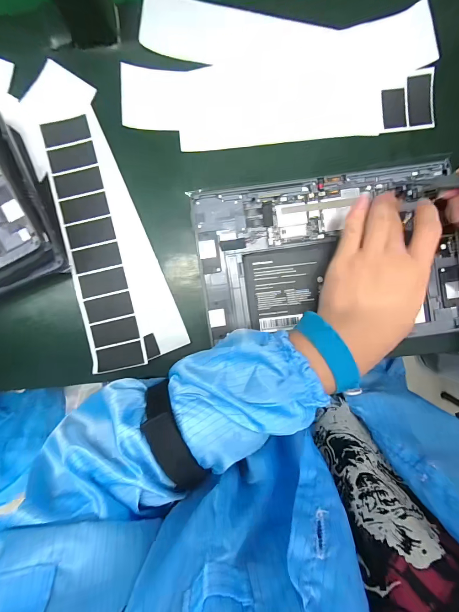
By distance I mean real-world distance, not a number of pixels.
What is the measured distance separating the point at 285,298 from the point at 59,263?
22.2cm

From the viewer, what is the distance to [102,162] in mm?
320

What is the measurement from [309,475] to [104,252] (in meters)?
0.278

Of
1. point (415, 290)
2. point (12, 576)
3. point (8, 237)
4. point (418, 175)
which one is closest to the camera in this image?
point (12, 576)

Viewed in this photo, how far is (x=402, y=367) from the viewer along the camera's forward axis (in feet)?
1.621

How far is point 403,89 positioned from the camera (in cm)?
32.4

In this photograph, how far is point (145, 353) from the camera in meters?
0.323

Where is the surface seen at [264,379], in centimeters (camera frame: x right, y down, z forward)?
(2.5, 5.3, 22.2)

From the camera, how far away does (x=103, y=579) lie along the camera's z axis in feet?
0.542

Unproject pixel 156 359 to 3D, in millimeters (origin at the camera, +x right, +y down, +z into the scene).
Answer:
(-77, 56, 323)

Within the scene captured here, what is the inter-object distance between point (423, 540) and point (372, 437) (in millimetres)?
92

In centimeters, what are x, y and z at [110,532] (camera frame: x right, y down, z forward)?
(-6.9, 13.2, 17.8)

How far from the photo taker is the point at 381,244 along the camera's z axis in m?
0.257

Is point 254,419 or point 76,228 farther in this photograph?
point 76,228

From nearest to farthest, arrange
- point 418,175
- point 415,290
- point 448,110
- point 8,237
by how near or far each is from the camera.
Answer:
point 415,290 < point 8,237 < point 418,175 < point 448,110

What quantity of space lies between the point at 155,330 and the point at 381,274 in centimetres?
22.0

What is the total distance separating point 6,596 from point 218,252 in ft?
0.872

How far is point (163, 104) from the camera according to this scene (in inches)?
12.30

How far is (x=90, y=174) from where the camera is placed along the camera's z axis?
321 millimetres

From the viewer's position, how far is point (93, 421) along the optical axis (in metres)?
0.246

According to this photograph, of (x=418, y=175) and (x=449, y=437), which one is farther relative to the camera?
(x=418, y=175)

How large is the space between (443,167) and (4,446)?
592 millimetres

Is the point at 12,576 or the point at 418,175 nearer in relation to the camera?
the point at 12,576
